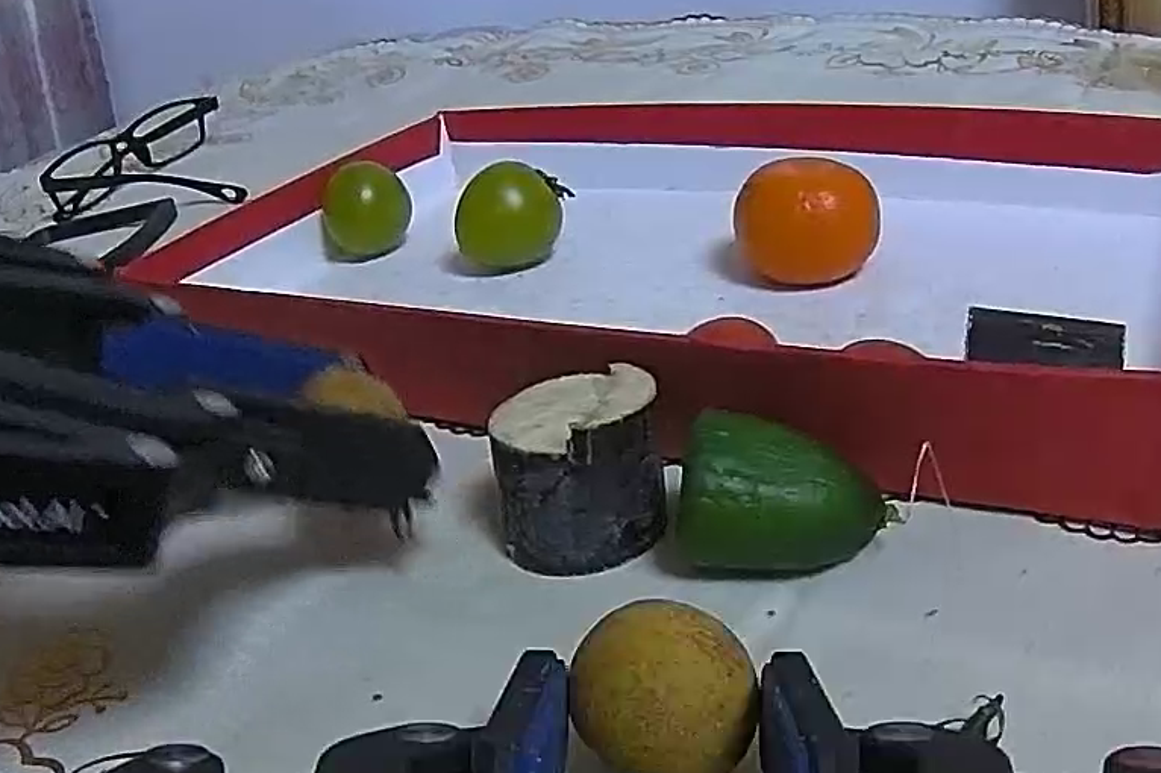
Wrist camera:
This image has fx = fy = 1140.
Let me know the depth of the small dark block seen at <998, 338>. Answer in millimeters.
Maybe 219mm.
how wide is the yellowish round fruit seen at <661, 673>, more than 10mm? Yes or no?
Yes.
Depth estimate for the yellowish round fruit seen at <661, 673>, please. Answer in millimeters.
The camera is 139mm from the yellowish round fruit seen at <661, 673>.
